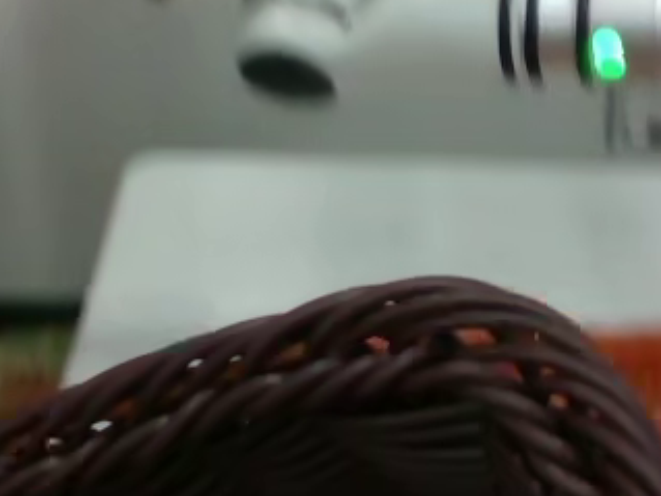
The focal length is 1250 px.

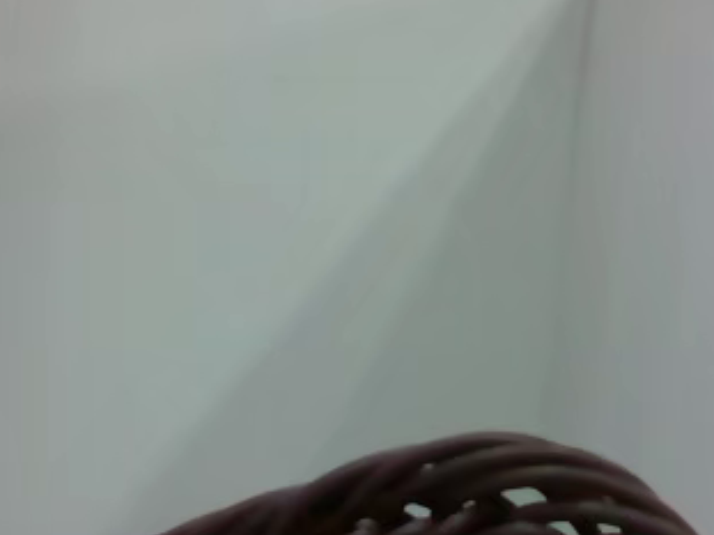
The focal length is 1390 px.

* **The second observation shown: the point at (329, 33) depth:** 132.5 cm
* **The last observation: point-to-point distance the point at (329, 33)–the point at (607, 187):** 29.9 cm
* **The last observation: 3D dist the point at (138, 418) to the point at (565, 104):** 51.9 cm
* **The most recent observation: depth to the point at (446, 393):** 127.2 cm
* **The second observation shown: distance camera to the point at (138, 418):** 120.4 cm
